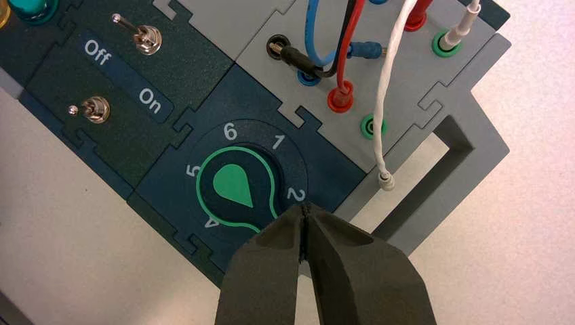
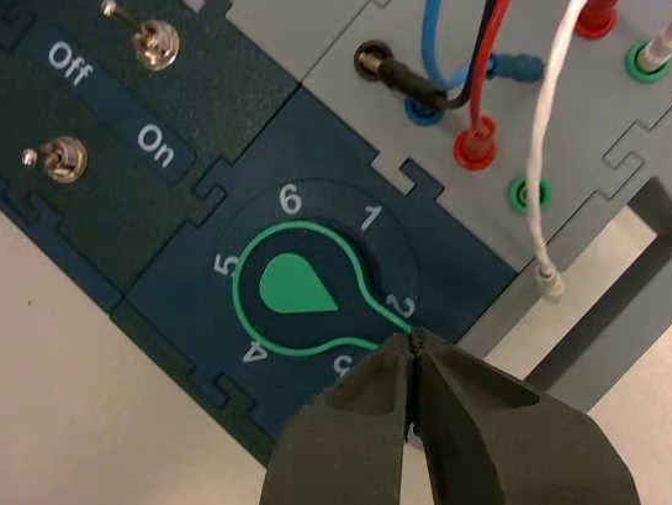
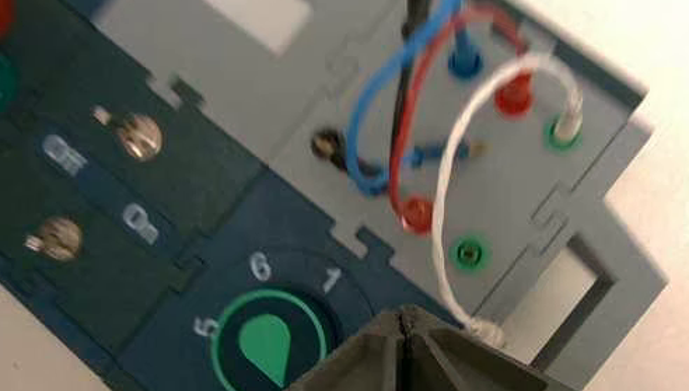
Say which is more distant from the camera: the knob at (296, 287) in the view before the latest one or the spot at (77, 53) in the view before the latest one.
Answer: The spot at (77, 53) in the view before the latest one.
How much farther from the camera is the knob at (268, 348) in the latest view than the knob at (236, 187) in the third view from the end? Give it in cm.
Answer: 6.0 cm.
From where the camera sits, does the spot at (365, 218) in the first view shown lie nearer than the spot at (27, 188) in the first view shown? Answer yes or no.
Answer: Yes.
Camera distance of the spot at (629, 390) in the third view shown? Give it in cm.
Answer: 28.3 cm.
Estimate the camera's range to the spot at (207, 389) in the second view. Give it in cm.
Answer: 18.9 cm.
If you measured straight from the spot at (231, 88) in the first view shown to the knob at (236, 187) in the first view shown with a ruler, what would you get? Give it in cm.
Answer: 5.8 cm.
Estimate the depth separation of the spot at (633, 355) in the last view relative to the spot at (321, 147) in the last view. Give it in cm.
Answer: 5.4 cm.
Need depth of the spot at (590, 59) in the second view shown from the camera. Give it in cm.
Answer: 16.2 cm.
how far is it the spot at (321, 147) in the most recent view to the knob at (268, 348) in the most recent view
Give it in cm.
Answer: 7.7 cm.
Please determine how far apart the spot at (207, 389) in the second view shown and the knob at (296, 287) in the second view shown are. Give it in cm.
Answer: 5.6 cm.
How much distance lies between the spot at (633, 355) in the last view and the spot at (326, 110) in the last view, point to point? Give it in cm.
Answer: 19.3 cm.
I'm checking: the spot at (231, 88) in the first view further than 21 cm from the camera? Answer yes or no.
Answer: No.
